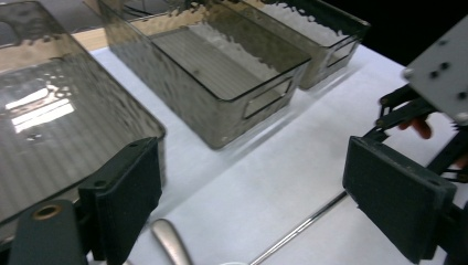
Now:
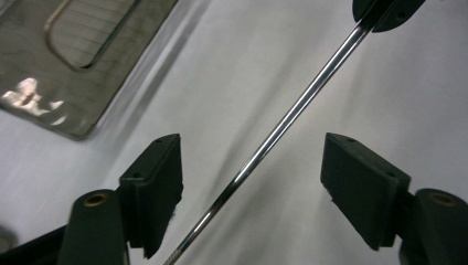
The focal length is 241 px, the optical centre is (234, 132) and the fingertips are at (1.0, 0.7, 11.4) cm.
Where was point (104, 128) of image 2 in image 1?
[227, 149]
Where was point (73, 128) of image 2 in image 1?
[213, 141]
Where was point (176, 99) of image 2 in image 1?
[269, 153]
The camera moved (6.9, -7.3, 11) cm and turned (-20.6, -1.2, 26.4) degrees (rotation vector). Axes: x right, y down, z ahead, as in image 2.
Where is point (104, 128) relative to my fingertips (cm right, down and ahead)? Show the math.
Match in image 1: (227, 149)
Lens distortion: small
Without the rotation = (227, 149) rotated by (20.6, 1.2, -26.4) degrees = (220, 64)
Parallax in x = 220 - 104 = 116 px
Pixels from centre = 220 - 234 = -14 px
Depth = (focal length * move right - pixels from centre * move ahead) / parallax = (241 * 6.9 - (-14) * 11) / 116 = (1662.9 - (-154)) / 116 = 1816.9 / 116 = 15.7 cm
Right of the camera = (x - centre x) * depth / focal length = (104 - 234) * 15.7 / 241 = -8.5 cm
Down from the camera = (y - centre y) * depth / focal length = (128 - 132) * 15.7 / 241 = -0.3 cm
Offset = (right, down, depth) - fingertips = (-8.5, -0.3, 15.7) - (1.0, 0.7, 11.4) = (-9.5, -1.0, 4.3) cm
Would the fingertips close on that exact spot? no
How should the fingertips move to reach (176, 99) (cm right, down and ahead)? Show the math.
Match in image 1: (269, 153)
Lens distortion: small
Without the rotation = (269, 153) rotated by (20.6, 1.2, -26.4) degrees = (261, 47)
Parallax in x = 261 - 176 = 85 px
Pixels from centre = 261 - 234 = 27 px
Depth = (focal length * move right - pixels from centre * move ahead) / parallax = (241 * 6.9 - 27 * 11) / 85 = (1662.9 - 297) / 85 = 1365.9 / 85 = 16.1 cm
Right of the camera = (x - centre x) * depth / focal length = (176 - 234) * 16.1 / 241 = -3.9 cm
Down from the camera = (y - centre y) * depth / focal length = (99 - 132) * 16.1 / 241 = -2.2 cm
Offset = (right, down, depth) - fingertips = (-3.9, -2.2, 16.1) - (1.0, 0.7, 11.4) = (-4.9, -2.9, 4.7) cm
Would the fingertips close on that exact spot? no
